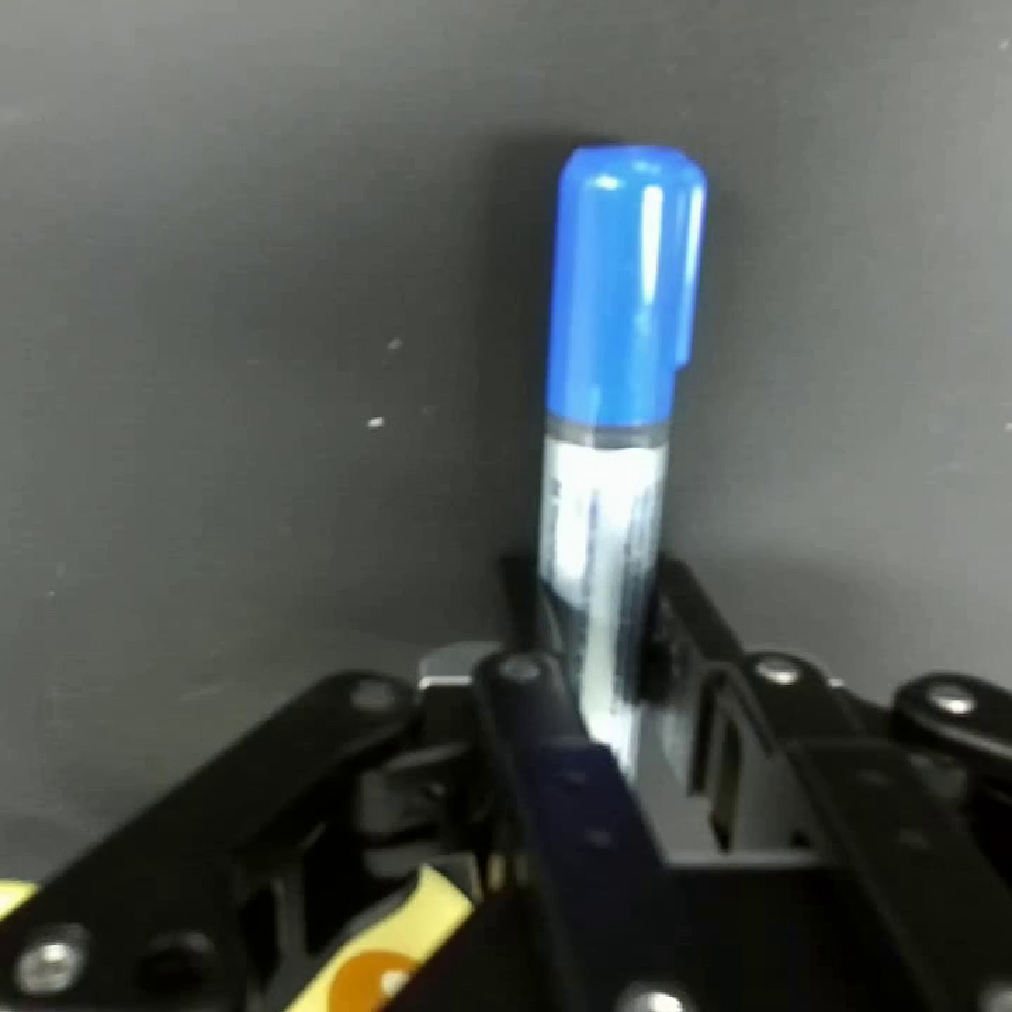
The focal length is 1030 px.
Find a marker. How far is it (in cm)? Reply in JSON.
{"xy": [633, 187], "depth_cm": 13.2}
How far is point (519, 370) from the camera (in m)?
0.162
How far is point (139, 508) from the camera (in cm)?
17.5
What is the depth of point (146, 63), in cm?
14.6
